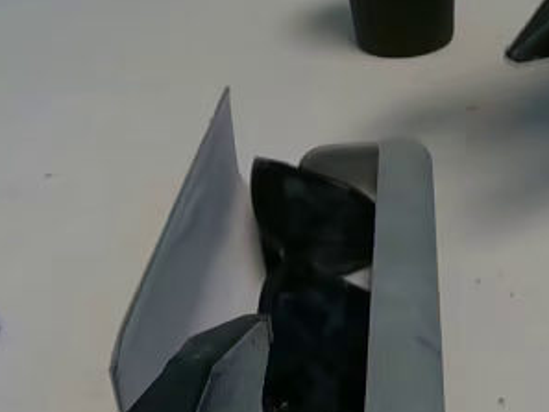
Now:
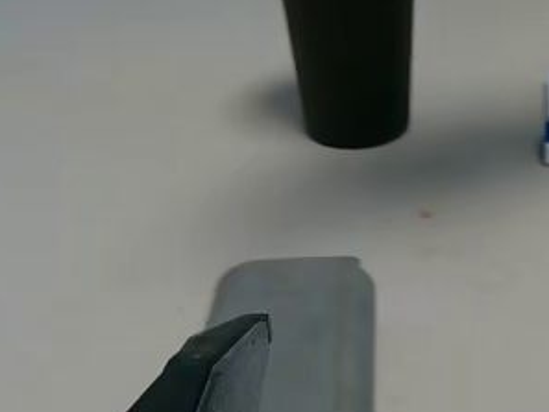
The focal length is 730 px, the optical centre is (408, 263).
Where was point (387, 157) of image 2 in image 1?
[435, 65]
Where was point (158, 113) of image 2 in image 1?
[217, 36]
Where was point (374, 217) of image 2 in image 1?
[425, 113]
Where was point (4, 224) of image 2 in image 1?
[91, 131]
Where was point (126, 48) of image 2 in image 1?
out of view
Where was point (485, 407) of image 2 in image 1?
[534, 256]
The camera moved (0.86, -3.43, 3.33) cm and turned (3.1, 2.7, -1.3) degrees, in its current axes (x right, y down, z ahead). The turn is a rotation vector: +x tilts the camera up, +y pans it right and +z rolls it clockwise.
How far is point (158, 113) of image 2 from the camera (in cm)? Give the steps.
In image 1: (217, 36)
Lens distortion: small
Corrected for the turn = (217, 36) rotated by (-3.1, -2.7, 1.3) degrees = (188, 71)
Parallax in y = 71 − 113 = -42 px
Pixels from centre = 71 − 263 = -192 px
Depth = (focal length × move down − pixels from centre × move ahead) / parallax = (730 × (-3.43) − (-192) × 3.33) / (-42) = (-2503.9 − (-639.36)) / (-42) = -1864.54 / (-42) = 44.4 cm
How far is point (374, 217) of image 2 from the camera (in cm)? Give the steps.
In image 1: (425, 113)
Lens distortion: small
Corrected for the turn = (425, 113) rotated by (-3.1, -2.7, 1.3) degrees = (394, 154)
Parallax in y = 154 − 217 = -63 px
Pixels from centre = 154 − 263 = -109 px
Depth = (focal length × move down − pixels from centre × move ahead) / parallax = (730 × (-3.43) − (-109) × 3.33) / (-63) = (-2503.9 − (-362.97)) / (-63) = -2140.93 / (-63) = 34.0 cm
